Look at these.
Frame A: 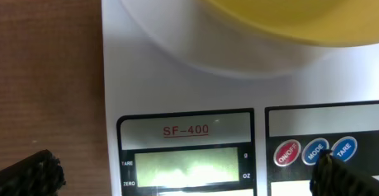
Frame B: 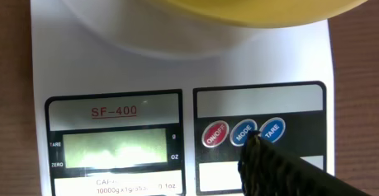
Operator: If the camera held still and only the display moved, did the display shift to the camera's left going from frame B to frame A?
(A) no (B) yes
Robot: (A)
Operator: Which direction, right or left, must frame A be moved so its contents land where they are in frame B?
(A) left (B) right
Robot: (A)
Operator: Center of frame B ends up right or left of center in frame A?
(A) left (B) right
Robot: (B)
